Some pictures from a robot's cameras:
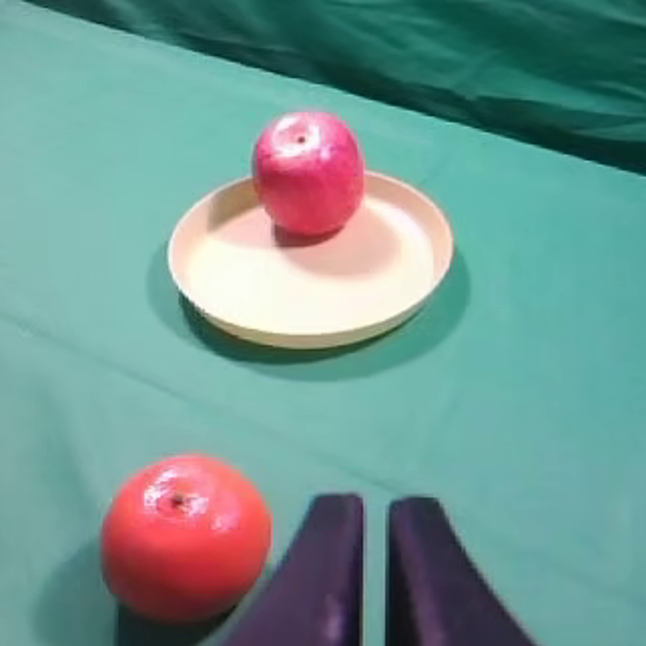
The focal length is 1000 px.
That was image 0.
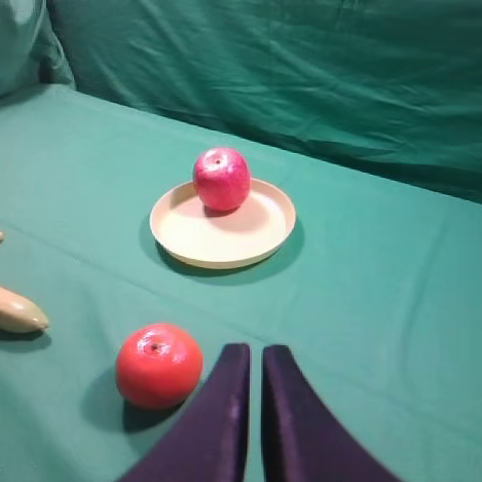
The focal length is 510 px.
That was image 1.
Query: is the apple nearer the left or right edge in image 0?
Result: Left
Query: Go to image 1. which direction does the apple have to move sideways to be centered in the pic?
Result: Right
